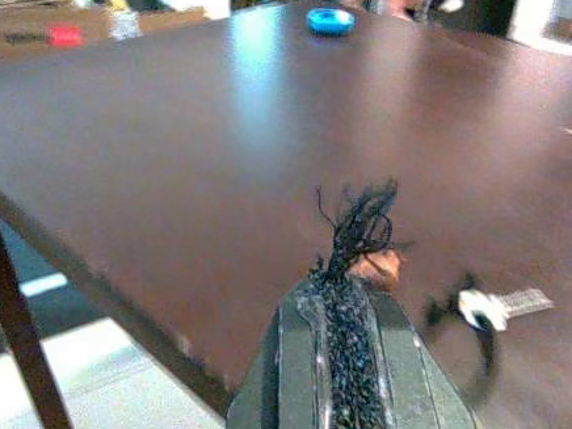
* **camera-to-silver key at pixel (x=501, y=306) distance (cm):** 30
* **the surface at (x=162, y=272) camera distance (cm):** 32
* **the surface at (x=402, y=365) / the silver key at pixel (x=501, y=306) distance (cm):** 25
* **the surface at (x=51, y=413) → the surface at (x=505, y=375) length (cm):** 81
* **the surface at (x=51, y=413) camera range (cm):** 85
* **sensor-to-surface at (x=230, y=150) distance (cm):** 48
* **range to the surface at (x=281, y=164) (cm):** 45
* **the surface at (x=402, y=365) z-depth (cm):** 8
